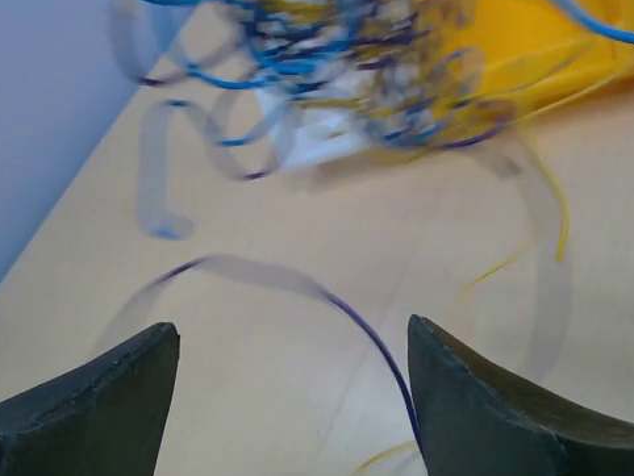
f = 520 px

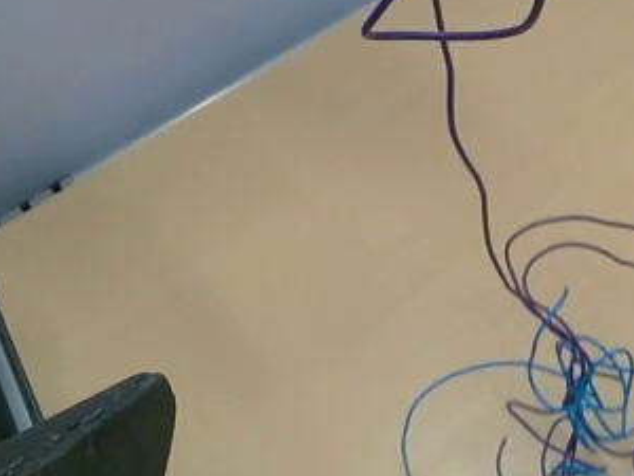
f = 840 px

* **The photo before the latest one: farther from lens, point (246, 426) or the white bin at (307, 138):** The white bin at (307, 138)
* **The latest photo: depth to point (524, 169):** 57.3 centimeters
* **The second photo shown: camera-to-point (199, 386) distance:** 53.8 centimeters
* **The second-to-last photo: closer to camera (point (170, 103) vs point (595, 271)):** Point (595, 271)
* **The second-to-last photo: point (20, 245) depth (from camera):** 67.3 centimeters
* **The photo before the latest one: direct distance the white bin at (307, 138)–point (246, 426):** 20.3 centimeters
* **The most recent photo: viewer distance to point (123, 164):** 72.3 centimeters
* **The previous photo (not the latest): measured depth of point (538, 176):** 32.0 centimeters
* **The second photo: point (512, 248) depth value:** 53.0 centimeters
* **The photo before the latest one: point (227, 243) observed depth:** 43.4 centimeters
